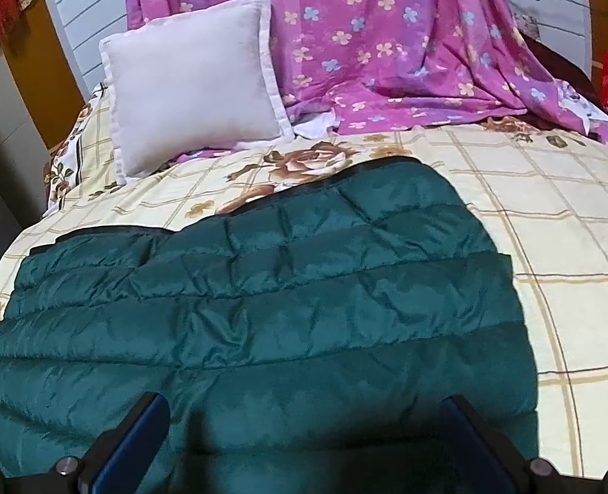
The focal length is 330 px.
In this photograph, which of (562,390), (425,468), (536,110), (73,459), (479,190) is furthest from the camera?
(536,110)

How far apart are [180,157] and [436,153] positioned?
20.73 inches

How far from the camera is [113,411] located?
0.117 metres

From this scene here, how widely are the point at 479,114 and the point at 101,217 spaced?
81.8 centimetres

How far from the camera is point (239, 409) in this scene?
11.8 cm

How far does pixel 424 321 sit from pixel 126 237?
0.230 metres

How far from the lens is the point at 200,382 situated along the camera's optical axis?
13.1 cm

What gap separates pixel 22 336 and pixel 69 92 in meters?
1.222

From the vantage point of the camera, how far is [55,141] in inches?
41.42

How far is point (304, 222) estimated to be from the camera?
212 mm

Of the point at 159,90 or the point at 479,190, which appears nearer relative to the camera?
the point at 479,190

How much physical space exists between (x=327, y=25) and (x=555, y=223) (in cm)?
67.8

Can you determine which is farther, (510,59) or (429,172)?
(510,59)

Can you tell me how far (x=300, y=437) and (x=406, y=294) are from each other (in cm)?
8.1

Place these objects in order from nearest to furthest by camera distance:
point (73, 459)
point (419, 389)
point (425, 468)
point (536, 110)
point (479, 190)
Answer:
point (73, 459)
point (425, 468)
point (419, 389)
point (479, 190)
point (536, 110)

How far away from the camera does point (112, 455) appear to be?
62 millimetres

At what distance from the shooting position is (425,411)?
0.354 feet

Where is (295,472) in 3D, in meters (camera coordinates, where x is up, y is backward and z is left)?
(-0.083, -0.100, 0.003)

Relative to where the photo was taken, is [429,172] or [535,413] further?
[429,172]

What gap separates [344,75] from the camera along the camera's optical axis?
75.0 centimetres

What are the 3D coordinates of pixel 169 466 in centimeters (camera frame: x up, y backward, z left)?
(-8.9, -10.5, 5.7)

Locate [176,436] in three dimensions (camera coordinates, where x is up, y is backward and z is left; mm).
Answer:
(-78, -113, 55)

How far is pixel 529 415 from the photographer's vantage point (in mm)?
103
